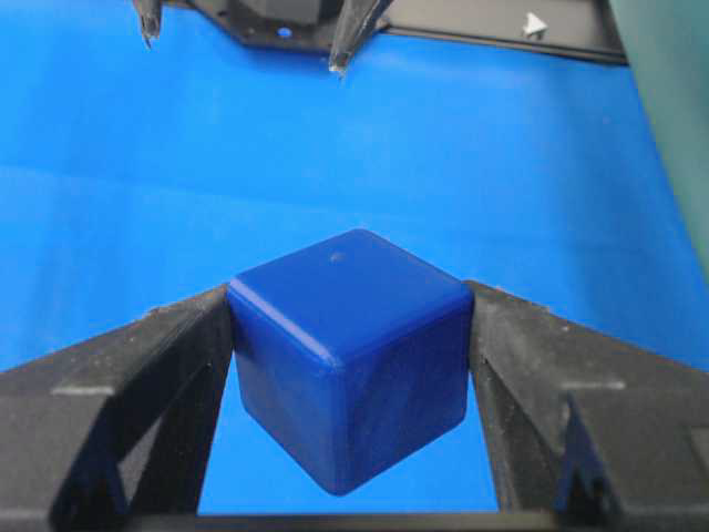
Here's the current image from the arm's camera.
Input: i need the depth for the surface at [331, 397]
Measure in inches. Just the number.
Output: 5.0
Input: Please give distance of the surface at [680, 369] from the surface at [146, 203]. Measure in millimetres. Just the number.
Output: 506
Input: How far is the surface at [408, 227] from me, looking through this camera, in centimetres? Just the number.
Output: 59.2
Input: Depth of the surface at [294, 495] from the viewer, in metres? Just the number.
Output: 0.444
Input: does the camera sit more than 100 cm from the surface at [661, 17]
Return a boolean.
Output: False
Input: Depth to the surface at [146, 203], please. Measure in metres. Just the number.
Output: 0.555
